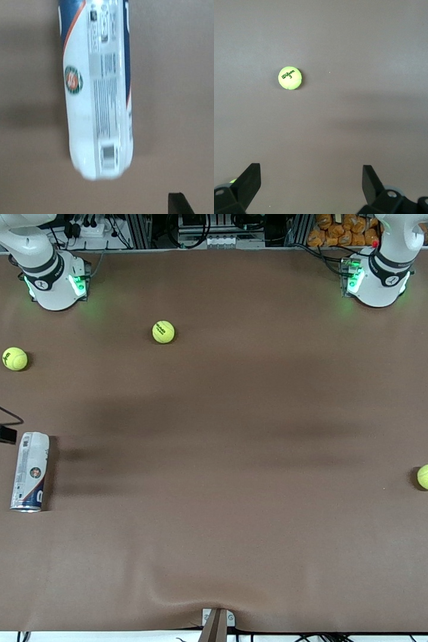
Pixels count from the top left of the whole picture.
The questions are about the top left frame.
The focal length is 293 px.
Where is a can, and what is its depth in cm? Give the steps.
Location: (96, 76)
Edge pixels: (63, 82), (130, 78)
Apparent size = √((130 − 63)² + (82 − 78)²) = 67 px
Physical size ≈ 7.1 cm
Distance from the camera = focal length × physical size / apparent size = 293 × 7.1 / 67 = 31.0 cm
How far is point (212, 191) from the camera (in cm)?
40.9
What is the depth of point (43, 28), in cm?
34.3
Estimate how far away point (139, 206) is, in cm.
41.3
